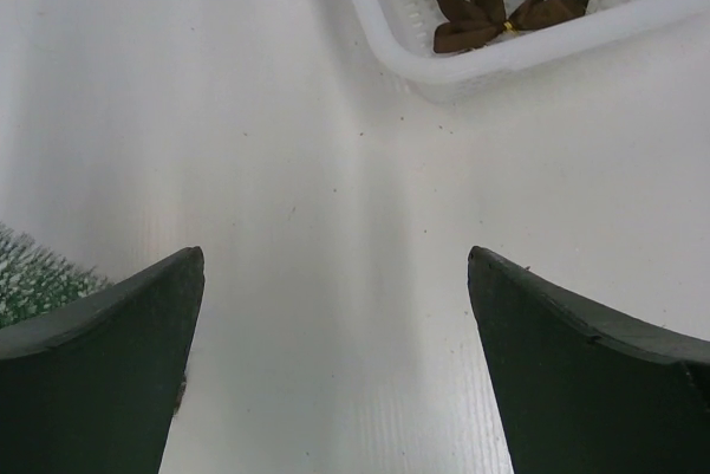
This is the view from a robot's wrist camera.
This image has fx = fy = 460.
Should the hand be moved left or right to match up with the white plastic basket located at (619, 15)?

right

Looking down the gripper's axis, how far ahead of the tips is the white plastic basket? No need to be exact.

approx. 14 cm

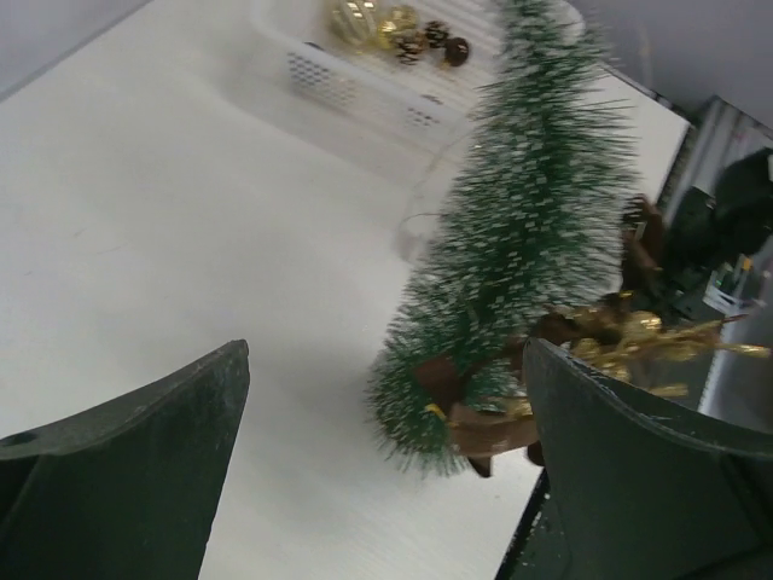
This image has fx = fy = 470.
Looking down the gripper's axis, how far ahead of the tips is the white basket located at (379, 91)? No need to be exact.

approx. 40 cm

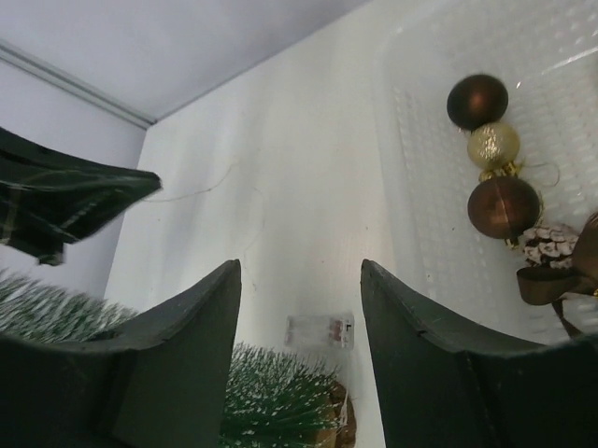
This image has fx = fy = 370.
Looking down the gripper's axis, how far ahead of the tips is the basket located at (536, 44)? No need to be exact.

approx. 22 cm

